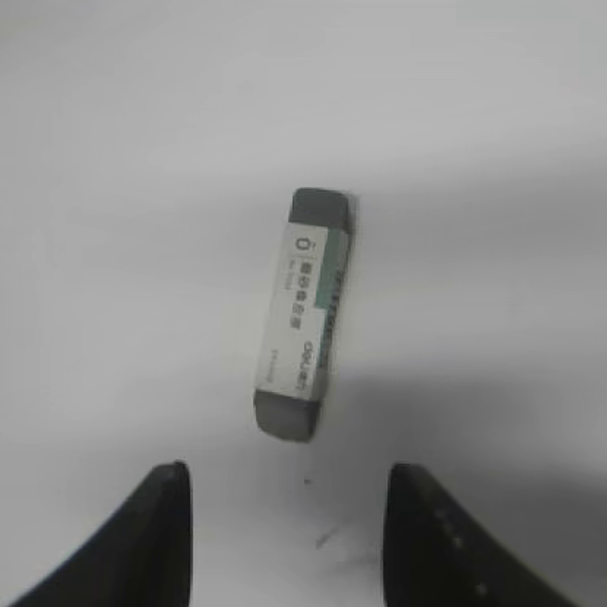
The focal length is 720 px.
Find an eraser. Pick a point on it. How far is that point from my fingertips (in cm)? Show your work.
Where the fingertips would meet: pixel (285, 538), depth ≈ 12.0 cm
Eraser: pixel (293, 373), depth ≈ 18.3 cm
Ahead = object depth - fingertip depth = 18.3 - 12.0 = 6.3 cm
Right of the fingertips ≈ 0.3 cm
Down from the fingertips ≈ -2.3 cm
Total distance = √(ahead² + right² + down²) = √(6.3² + 0.3² + (-2.3)²) = 6.7 cm
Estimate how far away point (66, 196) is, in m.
0.222
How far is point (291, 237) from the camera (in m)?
0.189
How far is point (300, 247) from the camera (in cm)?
18.7
